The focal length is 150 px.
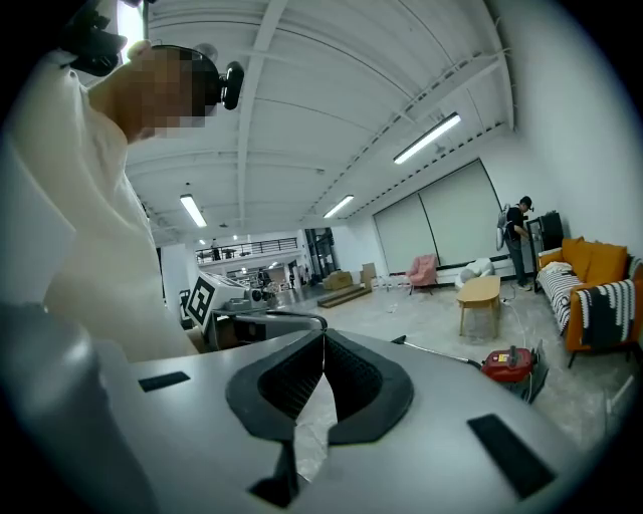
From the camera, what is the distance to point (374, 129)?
176.1 cm

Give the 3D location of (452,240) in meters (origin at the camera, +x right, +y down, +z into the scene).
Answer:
(3.121, -0.404, 2.976)

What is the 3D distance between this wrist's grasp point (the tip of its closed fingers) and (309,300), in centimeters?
511.6

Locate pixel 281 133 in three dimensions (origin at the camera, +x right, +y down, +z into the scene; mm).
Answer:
(-515, -1584, 1583)

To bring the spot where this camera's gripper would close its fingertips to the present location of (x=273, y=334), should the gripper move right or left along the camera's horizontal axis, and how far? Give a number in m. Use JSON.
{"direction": "left", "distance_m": 0.046}

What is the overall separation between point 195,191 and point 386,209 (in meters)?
4.881

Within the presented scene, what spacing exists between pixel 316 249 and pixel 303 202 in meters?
2.231

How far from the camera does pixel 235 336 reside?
0.157 metres

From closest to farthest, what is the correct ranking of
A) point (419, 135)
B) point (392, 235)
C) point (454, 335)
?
point (454, 335)
point (419, 135)
point (392, 235)

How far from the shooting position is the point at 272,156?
1.946m

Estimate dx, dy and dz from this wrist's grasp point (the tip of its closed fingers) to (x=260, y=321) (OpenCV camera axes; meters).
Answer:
(-0.062, 0.019, 0.050)

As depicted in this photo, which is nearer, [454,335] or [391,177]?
[454,335]

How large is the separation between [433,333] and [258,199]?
3.803 meters

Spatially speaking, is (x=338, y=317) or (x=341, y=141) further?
(x=338, y=317)

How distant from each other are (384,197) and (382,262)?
2.093m

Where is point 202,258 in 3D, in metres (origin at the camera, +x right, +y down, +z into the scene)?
(-4.567, 0.047, 4.919)

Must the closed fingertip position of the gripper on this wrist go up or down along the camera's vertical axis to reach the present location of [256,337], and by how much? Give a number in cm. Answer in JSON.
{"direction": "down", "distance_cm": 3.9}

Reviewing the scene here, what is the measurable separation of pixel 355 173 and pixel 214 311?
3068mm

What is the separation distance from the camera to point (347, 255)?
5.987 m

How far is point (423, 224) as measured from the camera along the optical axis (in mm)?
3565

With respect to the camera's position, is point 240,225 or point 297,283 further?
point 297,283

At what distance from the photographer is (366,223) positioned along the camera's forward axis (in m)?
5.104

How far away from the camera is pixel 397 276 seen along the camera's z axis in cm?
418.5

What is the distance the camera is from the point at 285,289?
6.018 metres

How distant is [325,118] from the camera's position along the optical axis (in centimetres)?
150.7

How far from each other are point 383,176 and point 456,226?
2108mm

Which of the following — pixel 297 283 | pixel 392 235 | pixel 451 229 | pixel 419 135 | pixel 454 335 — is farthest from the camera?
pixel 297 283
